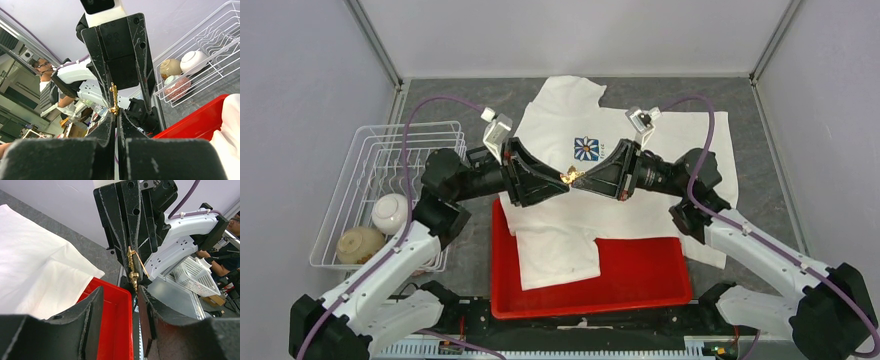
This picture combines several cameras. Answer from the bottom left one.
### From where the camera sits, does the brooch at pixel x=132, y=268 lie nearer than the surface at x=153, y=342?
No.

### Give the depth of the surface at x=221, y=193 relative to the camera. [inches]
Approximately 26.0 inches.

### Please tell me the depth of the surface at x=114, y=311 as seen from the camera. [inches]
Approximately 20.8 inches.

### What depth would a depth sensor at the camera report for the surface at x=118, y=230, in inches?
Approximately 6.7 inches.

### whats closer to the camera the surface at x=74, y=263 or the surface at x=96, y=305
The surface at x=96, y=305.

### Is the camera more than 7 inches away from the surface at x=105, y=350?
Yes.

### how far is it the brooch at pixel x=132, y=268 to the surface at x=74, y=263
[inches]
Approximately 19.0 inches.

